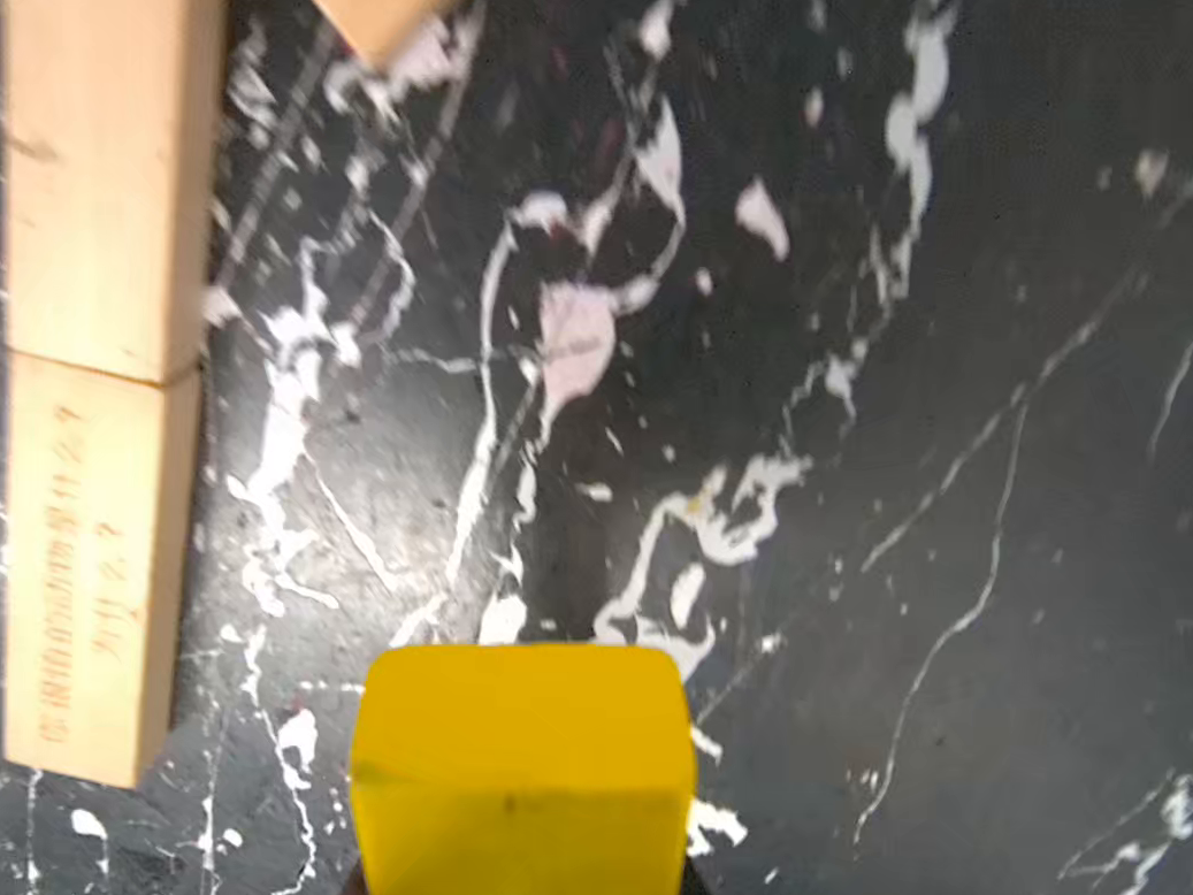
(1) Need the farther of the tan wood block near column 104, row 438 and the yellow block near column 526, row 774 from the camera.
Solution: The tan wood block.
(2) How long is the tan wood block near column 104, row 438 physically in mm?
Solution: 73 millimeters.
